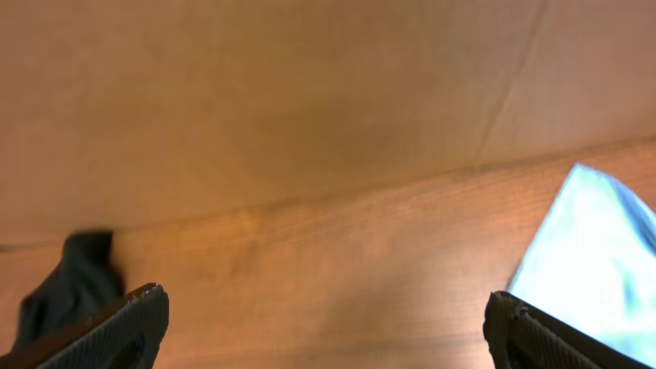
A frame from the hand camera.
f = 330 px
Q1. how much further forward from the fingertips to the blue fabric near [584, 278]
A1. 6.2 inches

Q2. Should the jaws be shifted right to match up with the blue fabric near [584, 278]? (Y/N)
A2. Y

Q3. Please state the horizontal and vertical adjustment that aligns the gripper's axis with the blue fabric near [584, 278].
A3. 9.0 inches right, 5.2 inches down

